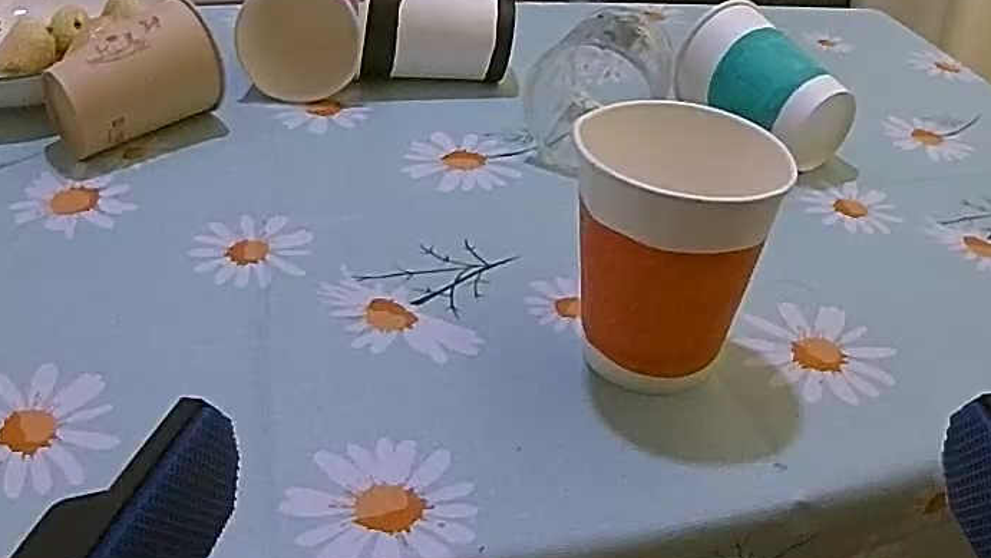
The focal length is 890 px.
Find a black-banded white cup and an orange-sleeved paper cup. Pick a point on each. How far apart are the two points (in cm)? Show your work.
Black-banded white cup: at (439, 42), depth ≈ 51.8 cm
Orange-sleeved paper cup: at (676, 250), depth ≈ 28.6 cm
Gap across the image ≈ 15.5 cm
Depth gap = 51.8 − 28.6 = 23.2 cm
Total distance = √(gap across the image² + depth gap²) = √(15.5² + 23.2²) = 27.9 cm
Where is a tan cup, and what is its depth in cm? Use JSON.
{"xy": [131, 78], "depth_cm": 40.9}
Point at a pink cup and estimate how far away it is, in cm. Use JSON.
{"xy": [303, 38], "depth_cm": 48.8}
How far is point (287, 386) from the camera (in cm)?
30.1
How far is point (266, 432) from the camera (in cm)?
27.8
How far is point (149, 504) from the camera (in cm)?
8.1
